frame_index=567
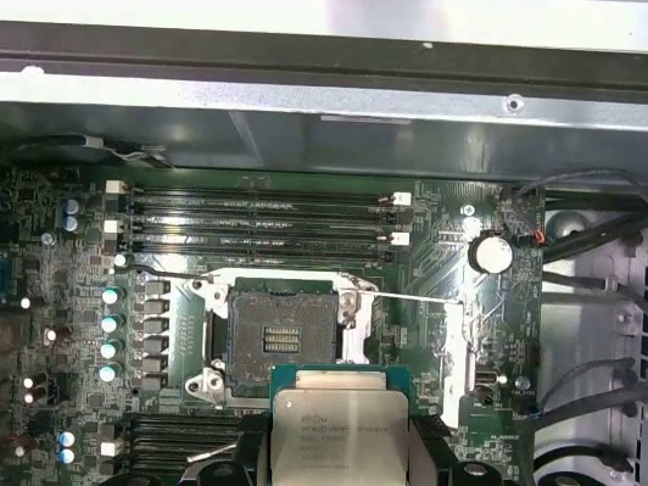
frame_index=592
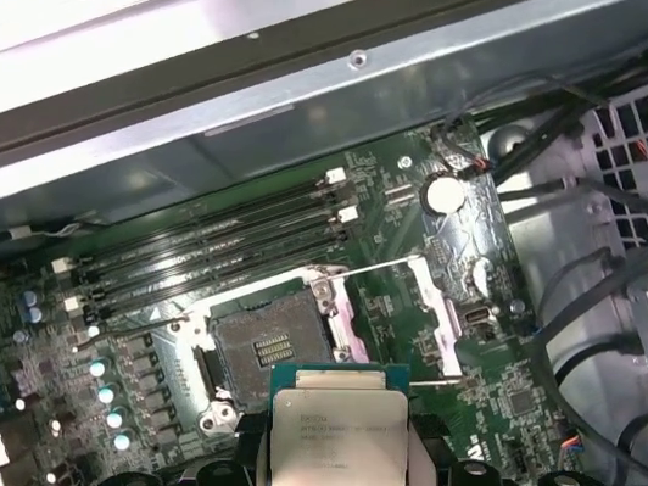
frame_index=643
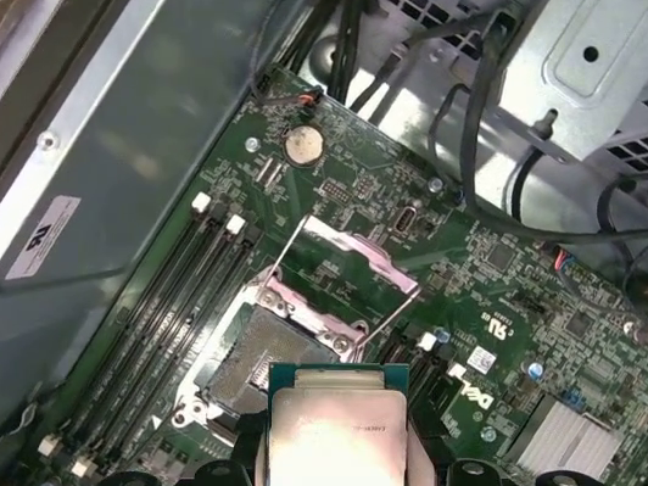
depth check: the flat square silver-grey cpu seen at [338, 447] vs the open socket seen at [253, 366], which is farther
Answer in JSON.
{"answer": "open socket"}
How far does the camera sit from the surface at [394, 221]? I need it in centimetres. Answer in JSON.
{"answer_cm": 26.3}
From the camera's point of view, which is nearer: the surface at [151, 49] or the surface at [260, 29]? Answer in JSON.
{"answer": "surface at [151, 49]"}
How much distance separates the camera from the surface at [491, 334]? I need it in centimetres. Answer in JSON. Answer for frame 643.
{"answer_cm": 26.7}
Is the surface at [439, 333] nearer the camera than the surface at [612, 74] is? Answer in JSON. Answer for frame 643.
{"answer": false}
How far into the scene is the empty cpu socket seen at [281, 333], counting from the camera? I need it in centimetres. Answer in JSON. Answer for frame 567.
{"answer_cm": 26.0}
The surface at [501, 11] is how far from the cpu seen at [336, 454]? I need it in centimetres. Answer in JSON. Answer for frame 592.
{"answer_cm": 12.9}
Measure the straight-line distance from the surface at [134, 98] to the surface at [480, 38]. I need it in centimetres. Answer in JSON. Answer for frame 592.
{"answer_cm": 8.4}
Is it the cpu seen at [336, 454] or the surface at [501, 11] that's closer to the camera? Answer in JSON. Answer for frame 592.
{"answer": "surface at [501, 11]"}
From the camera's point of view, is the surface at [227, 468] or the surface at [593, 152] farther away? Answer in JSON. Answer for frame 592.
{"answer": "surface at [593, 152]"}
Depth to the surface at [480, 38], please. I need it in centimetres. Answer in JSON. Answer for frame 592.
{"answer_cm": 11.7}
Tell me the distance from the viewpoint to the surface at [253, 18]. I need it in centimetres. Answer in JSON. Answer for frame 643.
{"answer_cm": 20.0}
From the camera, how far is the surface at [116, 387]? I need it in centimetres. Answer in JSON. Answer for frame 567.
{"answer_cm": 25.9}
